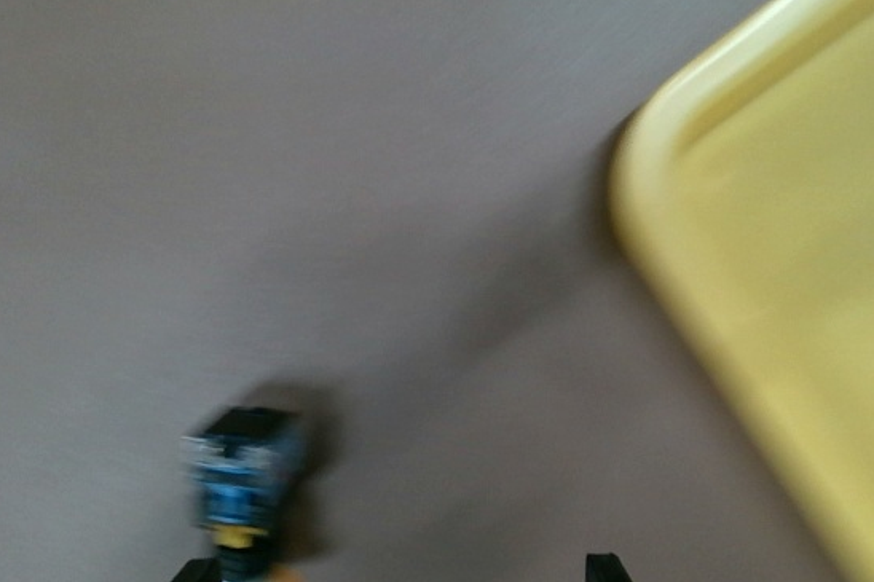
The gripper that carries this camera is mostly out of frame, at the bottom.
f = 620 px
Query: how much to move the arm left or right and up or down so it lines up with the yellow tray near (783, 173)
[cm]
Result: 12.7 centimetres to the right and 11.2 centimetres up.
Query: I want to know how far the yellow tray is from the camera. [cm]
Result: ~21.0 centimetres.
